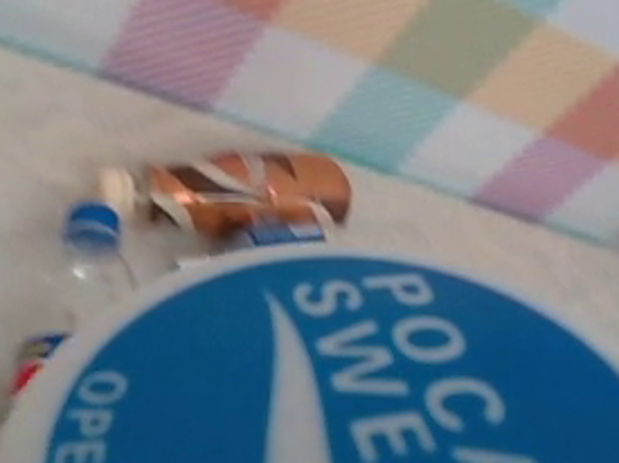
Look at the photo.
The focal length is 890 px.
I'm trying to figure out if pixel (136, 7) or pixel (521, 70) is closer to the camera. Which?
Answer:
pixel (136, 7)
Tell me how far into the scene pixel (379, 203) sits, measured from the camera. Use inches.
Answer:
27.6 inches
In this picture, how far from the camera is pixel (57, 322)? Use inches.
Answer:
18.9 inches
